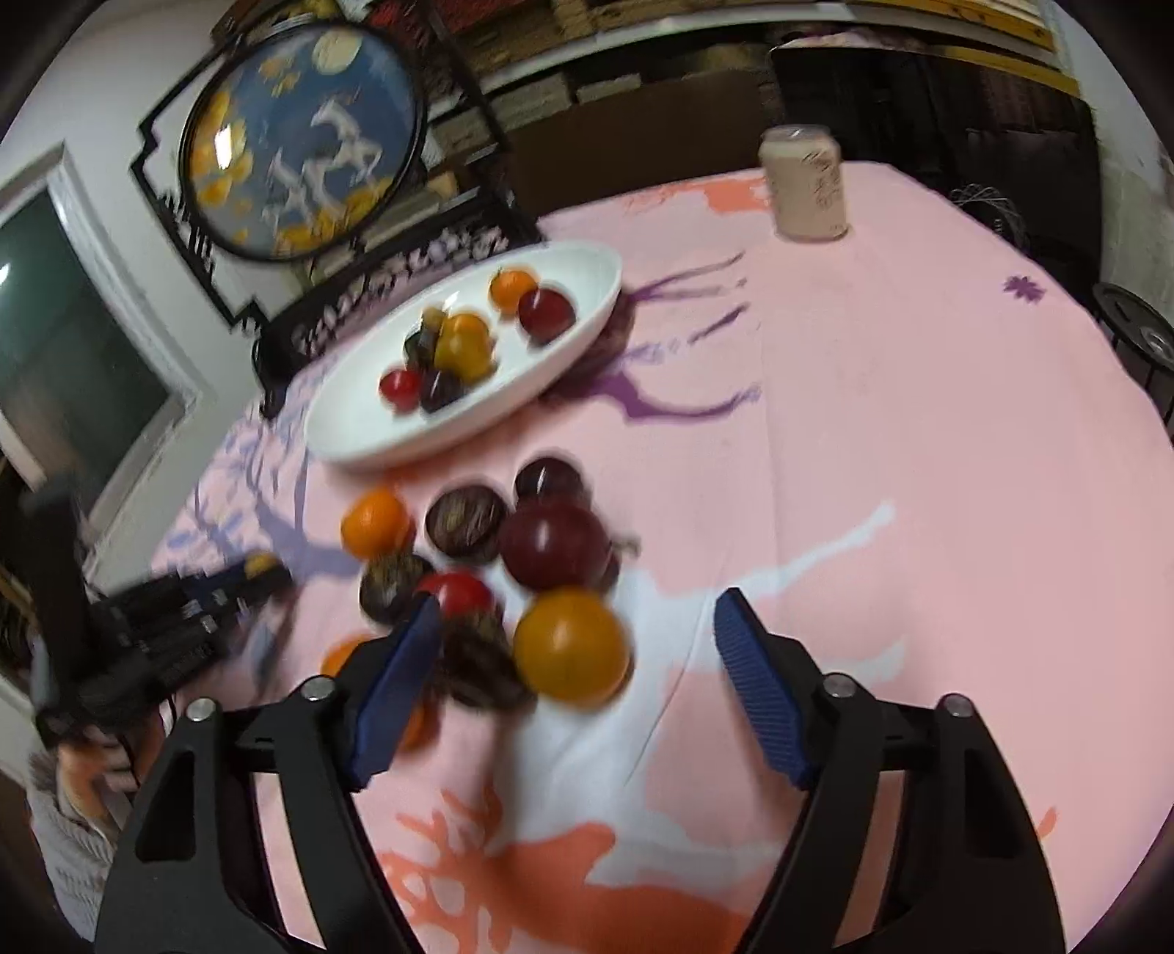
the can at (800, 157) observed depth: 9.3 inches
the orange-yellow tomato at (572, 654) breadth: 1.4 inches
the orange-yellow tomato at (572, 654) camera distance: 4.8 inches
point-to-point distance the white plate at (352, 428)–the orange-yellow tomato at (572, 654): 10.4 inches
the can at (800, 157) → the dark purple fruit at (552, 541) length: 12.6 inches
